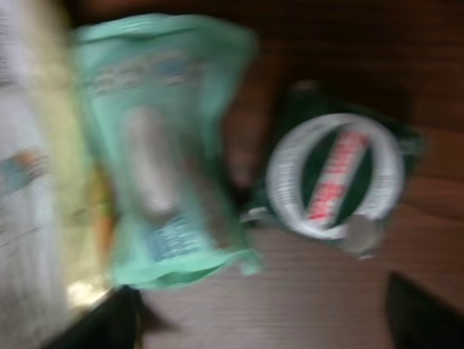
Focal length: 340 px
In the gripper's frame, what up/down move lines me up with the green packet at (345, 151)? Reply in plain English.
The TCP, moving up or down in the gripper's own frame to center on the green packet at (345, 151), needs to go 2.5 centimeters up.
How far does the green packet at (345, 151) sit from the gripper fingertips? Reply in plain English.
Measured at the fingertips, my distance to the green packet at (345, 151) is 8.0 centimeters.
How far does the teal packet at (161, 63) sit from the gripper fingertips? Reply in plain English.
Measured at the fingertips, my distance to the teal packet at (161, 63) is 9.4 centimeters.
